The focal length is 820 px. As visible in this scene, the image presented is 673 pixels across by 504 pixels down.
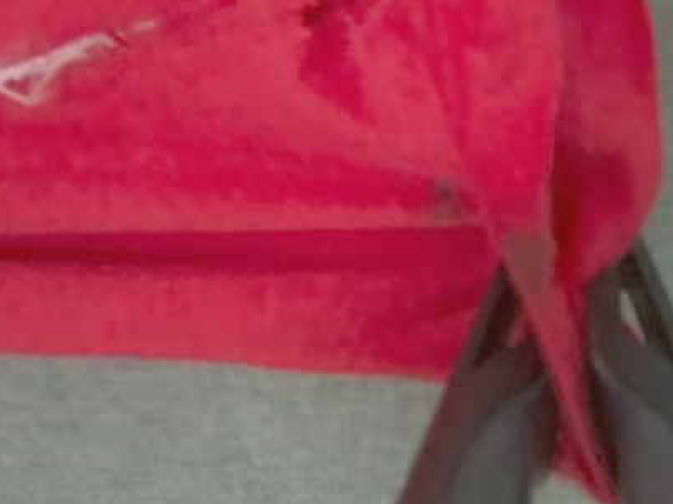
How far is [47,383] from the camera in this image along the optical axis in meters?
0.148

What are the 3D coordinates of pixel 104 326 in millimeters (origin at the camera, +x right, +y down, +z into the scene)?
(-34, 11, 139)

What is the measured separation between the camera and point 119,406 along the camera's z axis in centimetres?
14.7

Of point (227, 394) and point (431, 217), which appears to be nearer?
point (431, 217)

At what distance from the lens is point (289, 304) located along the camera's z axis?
128 mm

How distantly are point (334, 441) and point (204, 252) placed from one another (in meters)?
0.036

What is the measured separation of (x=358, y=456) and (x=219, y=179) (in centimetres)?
4.9

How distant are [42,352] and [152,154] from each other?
0.132 ft

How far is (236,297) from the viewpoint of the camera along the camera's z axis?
13.0cm

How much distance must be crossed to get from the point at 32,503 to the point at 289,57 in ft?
0.300

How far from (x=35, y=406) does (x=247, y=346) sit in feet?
0.131

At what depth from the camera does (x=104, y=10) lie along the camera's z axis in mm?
121

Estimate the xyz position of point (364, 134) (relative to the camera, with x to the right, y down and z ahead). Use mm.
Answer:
(4, -16, 113)

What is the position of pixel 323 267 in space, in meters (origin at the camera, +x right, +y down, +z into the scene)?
(-0.002, 0.002, 0.126)

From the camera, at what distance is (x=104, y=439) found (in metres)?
0.150

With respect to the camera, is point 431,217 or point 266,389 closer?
point 431,217

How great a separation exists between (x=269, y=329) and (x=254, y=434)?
0.021 m

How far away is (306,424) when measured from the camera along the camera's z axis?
138mm

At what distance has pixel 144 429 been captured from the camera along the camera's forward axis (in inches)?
5.79

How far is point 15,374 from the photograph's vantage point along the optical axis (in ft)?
0.490
